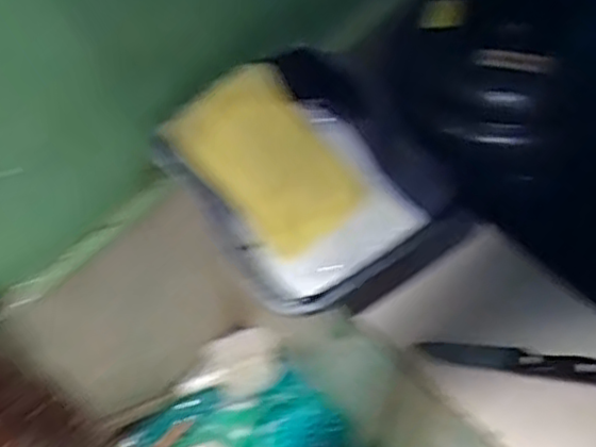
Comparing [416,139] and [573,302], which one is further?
[416,139]

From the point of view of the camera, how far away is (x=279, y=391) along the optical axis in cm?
88.4

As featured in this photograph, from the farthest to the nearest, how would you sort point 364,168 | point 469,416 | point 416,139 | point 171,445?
point 171,445 → point 416,139 → point 364,168 → point 469,416

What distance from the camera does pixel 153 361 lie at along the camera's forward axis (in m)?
0.95

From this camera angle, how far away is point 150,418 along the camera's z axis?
2.897 feet

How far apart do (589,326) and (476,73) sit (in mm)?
231

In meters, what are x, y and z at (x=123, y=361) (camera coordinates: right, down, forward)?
(-0.224, 0.177, 0.944)

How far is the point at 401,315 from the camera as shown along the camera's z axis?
581 millimetres

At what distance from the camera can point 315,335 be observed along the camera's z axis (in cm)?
87.5

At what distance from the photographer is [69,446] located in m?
0.29

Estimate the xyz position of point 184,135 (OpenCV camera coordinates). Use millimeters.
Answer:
(-88, -68, 567)

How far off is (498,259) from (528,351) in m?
0.08

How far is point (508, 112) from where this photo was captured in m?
0.63

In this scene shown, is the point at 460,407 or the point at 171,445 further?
the point at 171,445

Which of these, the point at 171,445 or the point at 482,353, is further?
the point at 171,445

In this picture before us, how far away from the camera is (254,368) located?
2.968ft

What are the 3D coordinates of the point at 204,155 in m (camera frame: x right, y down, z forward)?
(-0.073, -0.053, 0.573)

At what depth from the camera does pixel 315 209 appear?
1.932ft

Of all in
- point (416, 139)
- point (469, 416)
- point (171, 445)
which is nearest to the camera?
point (469, 416)

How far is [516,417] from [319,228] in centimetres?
20.4

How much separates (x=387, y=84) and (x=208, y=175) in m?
0.20

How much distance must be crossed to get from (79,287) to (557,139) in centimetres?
60.0

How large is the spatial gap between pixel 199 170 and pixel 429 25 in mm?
254
